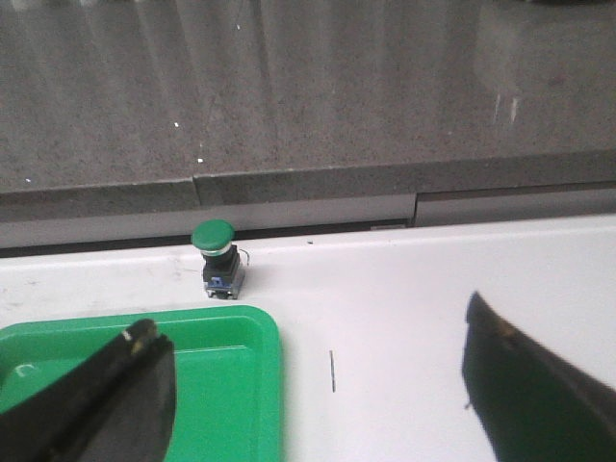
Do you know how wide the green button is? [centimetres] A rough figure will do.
4 cm
